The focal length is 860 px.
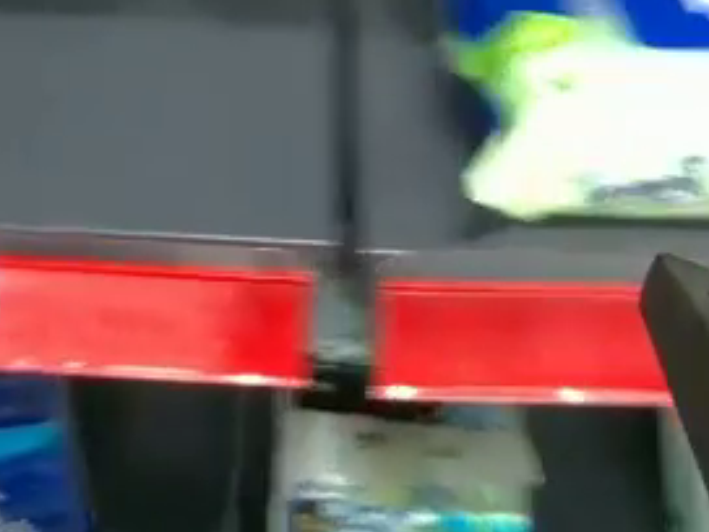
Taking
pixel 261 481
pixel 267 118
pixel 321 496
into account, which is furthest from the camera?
pixel 261 481

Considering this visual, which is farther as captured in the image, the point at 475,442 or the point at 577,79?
the point at 475,442

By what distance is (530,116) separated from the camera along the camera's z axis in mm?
259

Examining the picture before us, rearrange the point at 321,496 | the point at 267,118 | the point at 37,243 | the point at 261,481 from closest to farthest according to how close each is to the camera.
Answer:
the point at 37,243
the point at 267,118
the point at 321,496
the point at 261,481

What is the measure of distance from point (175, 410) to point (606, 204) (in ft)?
1.704

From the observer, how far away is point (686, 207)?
0.281m

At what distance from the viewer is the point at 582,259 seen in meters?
0.272

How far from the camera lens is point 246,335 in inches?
10.22

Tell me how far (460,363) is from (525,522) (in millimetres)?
232

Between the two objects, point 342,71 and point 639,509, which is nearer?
point 342,71

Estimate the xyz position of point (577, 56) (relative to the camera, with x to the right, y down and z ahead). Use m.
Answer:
(0.066, -0.063, 0.271)

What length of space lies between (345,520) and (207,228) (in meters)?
0.257

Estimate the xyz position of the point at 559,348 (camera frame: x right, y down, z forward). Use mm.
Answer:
(62, 26, 274)

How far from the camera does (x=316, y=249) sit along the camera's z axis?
0.857ft

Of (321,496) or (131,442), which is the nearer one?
(321,496)

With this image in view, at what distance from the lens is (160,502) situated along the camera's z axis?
664 mm

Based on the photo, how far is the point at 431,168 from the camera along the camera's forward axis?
30.1cm

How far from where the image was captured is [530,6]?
297 millimetres

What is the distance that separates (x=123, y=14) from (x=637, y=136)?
0.216m

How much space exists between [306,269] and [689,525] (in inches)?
21.22

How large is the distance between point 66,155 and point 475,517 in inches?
11.70

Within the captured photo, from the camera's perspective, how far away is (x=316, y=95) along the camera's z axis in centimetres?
32.6

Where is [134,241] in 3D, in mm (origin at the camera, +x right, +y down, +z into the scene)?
(-67, -8, 254)
